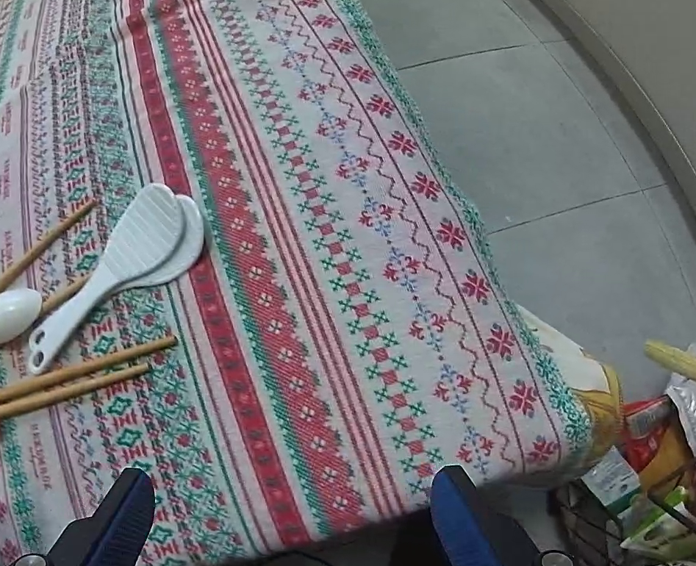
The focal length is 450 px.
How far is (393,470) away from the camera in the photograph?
7.56 inches

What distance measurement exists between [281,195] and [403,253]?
7.1 centimetres

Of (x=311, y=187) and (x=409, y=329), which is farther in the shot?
(x=311, y=187)

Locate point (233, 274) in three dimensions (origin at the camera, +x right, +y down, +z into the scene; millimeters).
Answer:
(-58, -5, 227)

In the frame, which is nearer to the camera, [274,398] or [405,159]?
[274,398]

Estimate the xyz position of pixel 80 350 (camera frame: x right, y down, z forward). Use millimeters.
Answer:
(-152, 35, 225)

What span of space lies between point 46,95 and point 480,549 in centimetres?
41.0

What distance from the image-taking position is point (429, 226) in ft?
0.728

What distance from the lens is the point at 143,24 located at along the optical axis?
0.979 feet

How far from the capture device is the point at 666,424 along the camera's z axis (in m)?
0.364

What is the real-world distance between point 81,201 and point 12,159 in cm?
10.7

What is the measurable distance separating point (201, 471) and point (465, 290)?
0.509 ft

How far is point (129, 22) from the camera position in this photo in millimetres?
295

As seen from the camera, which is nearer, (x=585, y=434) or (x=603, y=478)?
(x=585, y=434)

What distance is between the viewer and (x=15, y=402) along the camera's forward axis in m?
0.214

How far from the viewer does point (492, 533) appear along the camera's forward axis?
0.078 meters

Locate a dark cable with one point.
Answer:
(323, 561)

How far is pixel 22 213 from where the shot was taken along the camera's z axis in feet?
0.855
